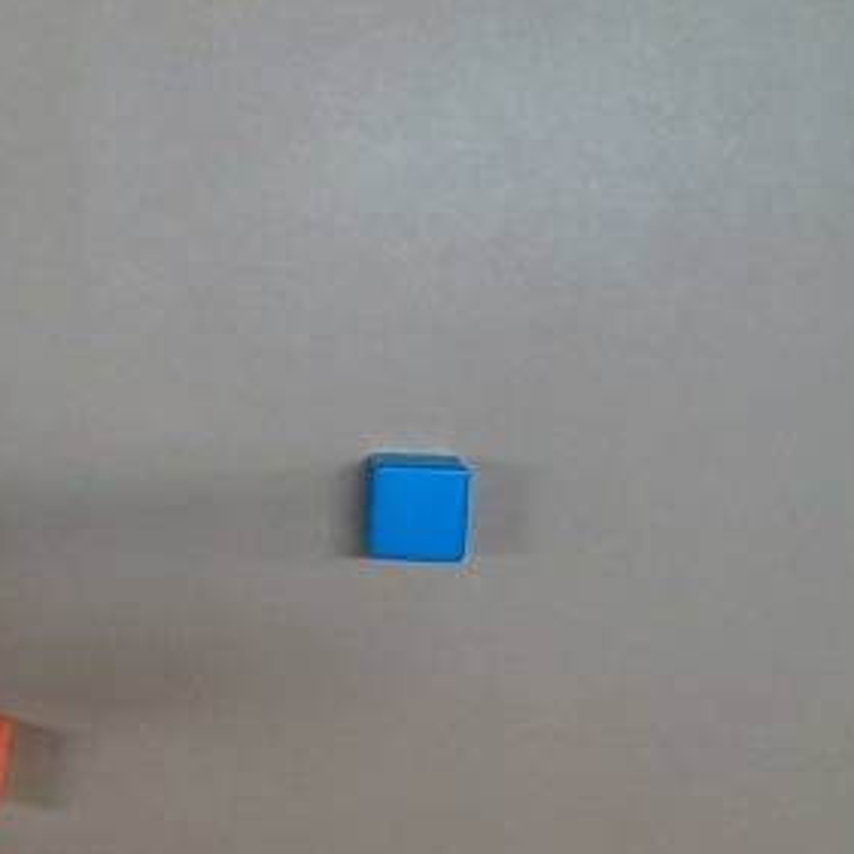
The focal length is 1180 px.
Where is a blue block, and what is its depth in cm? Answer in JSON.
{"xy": [420, 496], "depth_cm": 60.5}
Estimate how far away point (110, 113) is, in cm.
62.0
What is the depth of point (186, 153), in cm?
62.3
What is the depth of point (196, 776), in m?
0.693
